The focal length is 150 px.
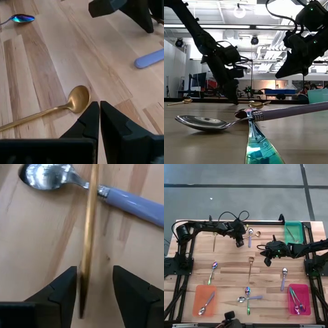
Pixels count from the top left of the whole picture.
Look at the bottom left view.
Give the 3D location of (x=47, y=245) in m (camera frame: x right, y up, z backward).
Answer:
(-0.027, 0.000, -0.113)

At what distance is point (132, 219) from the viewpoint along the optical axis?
0.372ft

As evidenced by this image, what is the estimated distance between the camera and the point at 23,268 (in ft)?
0.36

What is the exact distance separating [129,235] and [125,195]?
1.17 inches

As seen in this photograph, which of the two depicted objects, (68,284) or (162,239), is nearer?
(68,284)

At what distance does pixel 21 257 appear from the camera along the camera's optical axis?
11.3cm

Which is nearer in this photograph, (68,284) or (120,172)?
(68,284)

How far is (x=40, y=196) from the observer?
122 mm

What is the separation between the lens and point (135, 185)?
0.12 m

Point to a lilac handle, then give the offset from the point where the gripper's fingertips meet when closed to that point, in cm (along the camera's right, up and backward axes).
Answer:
(151, 209), offset (4.0, 4.7, 0.1)

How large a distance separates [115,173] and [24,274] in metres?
0.11

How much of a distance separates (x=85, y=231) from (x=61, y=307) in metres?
0.06

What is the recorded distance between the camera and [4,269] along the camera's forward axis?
0.367ft

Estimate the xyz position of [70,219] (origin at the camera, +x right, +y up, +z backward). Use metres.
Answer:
(-0.009, 0.021, -0.116)

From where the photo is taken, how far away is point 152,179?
0.12 meters

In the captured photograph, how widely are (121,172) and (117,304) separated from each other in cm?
10.4

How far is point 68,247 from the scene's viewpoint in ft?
0.37
